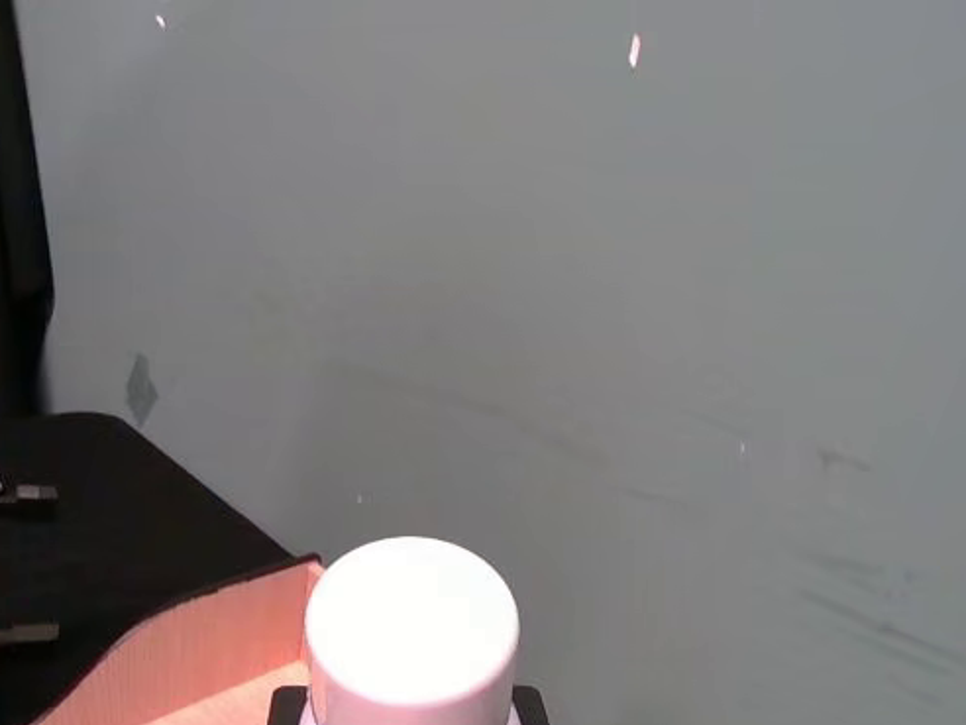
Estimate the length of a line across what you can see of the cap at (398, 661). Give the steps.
Physical span ≈ 3.1 cm
Edges: (311, 661), (513, 661)
Apparent span = 513 - 311 = 202 px
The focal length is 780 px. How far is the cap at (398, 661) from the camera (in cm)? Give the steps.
Depth = focal length × physical span / apparent span = 780 × 3.1 / 202 = 12.0 cm
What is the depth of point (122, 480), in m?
0.695
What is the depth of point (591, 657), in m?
0.417
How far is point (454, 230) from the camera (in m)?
0.427
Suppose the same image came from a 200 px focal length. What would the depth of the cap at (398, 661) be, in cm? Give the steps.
Depth = focal length × physical span / apparent span = 200 × 3.1 / 202 = 3.1 cm
